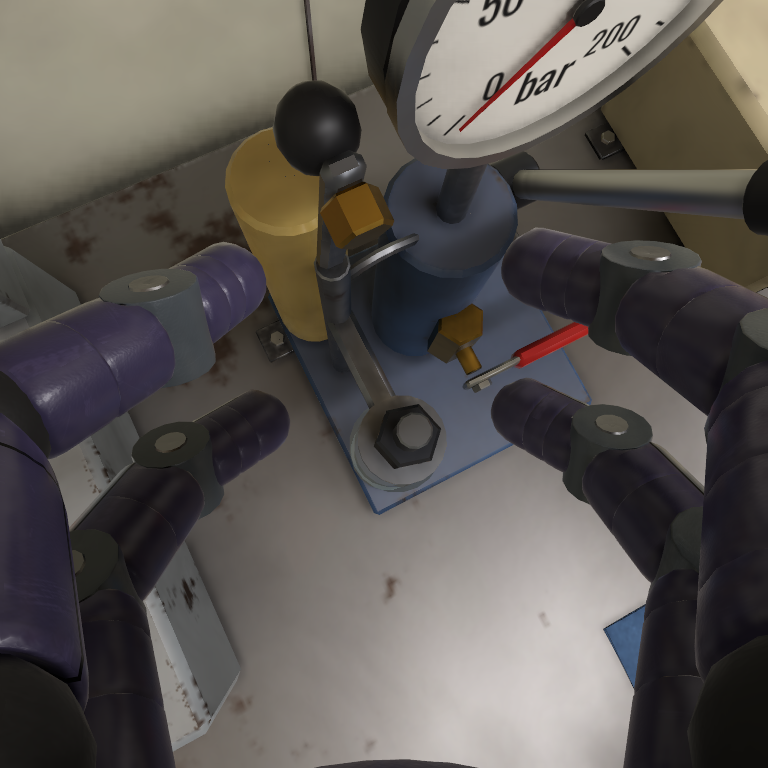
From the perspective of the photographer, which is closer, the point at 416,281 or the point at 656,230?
the point at 416,281

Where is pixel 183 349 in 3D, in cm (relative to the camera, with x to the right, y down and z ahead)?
(-4.1, -0.7, 11.4)

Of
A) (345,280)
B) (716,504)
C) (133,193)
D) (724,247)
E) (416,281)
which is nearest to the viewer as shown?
(716,504)

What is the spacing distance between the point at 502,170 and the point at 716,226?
0.217m

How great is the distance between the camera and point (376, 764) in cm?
3.8

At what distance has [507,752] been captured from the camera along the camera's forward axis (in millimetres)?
420

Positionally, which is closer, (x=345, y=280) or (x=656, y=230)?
(x=345, y=280)

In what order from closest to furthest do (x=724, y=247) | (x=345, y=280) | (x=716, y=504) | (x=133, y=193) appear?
(x=716, y=504)
(x=345, y=280)
(x=724, y=247)
(x=133, y=193)

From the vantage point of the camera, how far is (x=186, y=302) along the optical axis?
111mm

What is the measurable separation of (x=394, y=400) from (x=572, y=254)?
18.4 cm

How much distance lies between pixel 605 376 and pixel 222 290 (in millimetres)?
418

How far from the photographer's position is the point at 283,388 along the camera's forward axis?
0.459 meters

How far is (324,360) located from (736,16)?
386 mm

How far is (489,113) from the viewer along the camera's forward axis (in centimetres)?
16.7

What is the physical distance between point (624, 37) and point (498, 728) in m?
0.448

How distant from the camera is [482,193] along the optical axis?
280 millimetres

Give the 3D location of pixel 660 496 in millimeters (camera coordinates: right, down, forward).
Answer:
(58, 24, 117)

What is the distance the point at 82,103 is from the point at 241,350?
210mm

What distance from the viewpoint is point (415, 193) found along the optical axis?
0.912 ft

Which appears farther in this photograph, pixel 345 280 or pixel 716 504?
pixel 345 280

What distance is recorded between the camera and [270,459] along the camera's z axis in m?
0.448

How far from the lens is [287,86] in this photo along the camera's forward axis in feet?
1.572

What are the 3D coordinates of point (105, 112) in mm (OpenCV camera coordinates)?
(-209, -204, 414)
